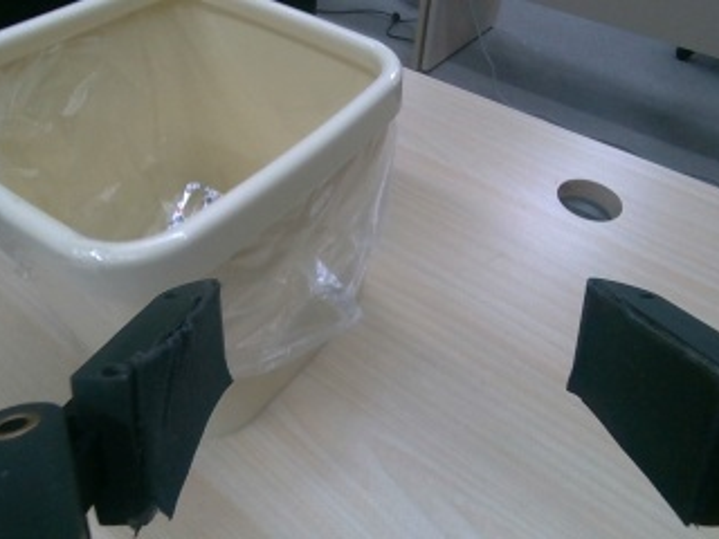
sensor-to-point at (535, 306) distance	0.312 m
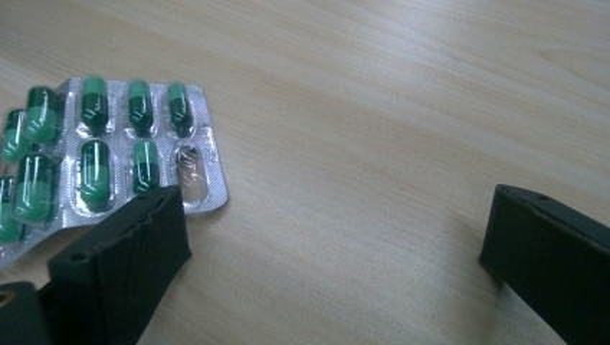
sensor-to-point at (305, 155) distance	0.113 m
